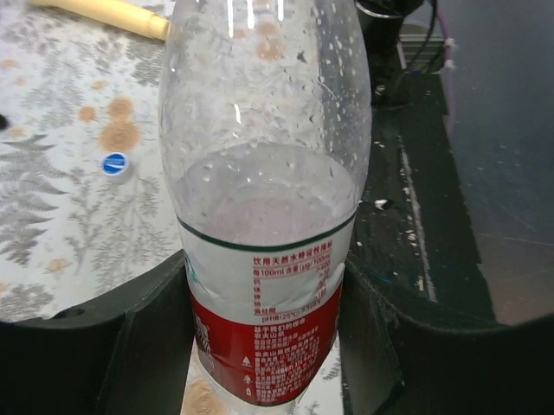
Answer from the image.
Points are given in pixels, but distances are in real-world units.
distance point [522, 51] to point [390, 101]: 20.9 cm.
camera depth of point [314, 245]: 8.6 cm.
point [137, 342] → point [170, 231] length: 27.5 cm.
